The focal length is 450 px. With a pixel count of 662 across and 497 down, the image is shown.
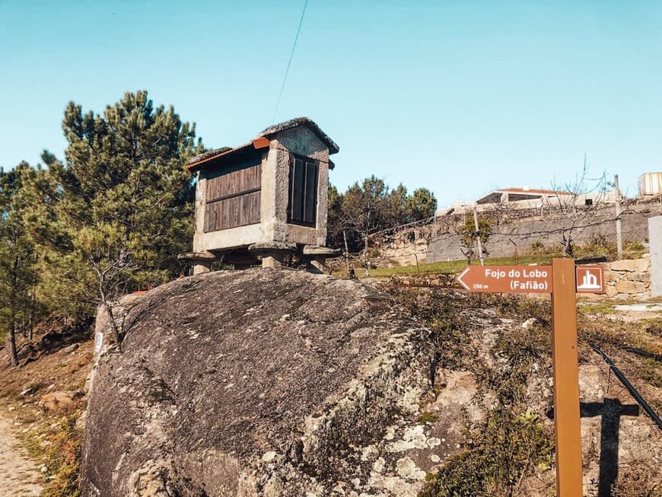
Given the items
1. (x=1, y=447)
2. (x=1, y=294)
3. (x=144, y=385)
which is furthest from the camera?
(x=1, y=294)

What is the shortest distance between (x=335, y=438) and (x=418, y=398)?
1021 mm

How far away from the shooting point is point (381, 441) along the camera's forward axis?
427 centimetres

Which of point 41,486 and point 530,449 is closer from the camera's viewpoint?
point 530,449

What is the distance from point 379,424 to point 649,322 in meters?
7.35

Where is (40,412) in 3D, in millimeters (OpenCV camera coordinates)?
(-7238, 4098, 11312)

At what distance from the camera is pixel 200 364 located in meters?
5.83

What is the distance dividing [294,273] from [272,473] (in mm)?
4301

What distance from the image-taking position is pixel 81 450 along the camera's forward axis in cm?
728

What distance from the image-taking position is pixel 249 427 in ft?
14.3

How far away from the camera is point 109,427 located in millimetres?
5699

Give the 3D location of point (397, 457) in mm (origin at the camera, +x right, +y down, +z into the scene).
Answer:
(609, 1913, 4148)

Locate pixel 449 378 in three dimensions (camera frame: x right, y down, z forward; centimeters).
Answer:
(130, 144, 500)

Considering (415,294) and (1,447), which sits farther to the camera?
(1,447)

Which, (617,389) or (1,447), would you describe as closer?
(617,389)

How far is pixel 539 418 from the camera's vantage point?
4.70 meters

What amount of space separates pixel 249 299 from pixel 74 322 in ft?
50.4

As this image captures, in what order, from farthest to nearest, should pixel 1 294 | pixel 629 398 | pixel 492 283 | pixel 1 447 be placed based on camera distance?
pixel 1 294 → pixel 1 447 → pixel 629 398 → pixel 492 283

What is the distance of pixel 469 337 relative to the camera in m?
5.50

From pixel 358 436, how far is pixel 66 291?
12.4 metres

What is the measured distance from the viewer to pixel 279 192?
9633 mm

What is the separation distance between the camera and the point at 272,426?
14.1 ft

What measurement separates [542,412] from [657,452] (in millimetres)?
1069
